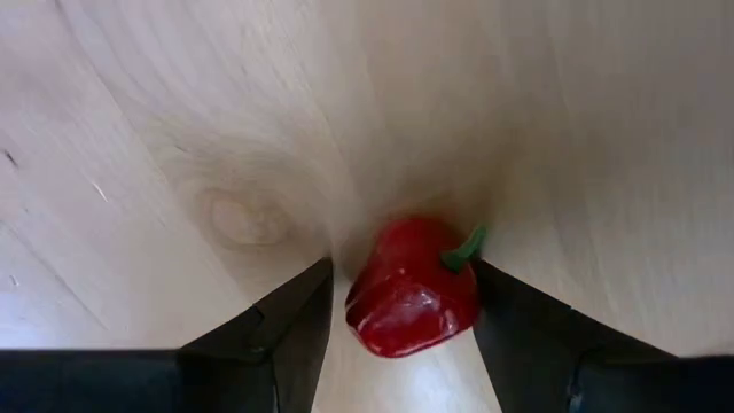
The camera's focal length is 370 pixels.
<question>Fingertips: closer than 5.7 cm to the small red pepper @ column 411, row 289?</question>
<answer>yes</answer>
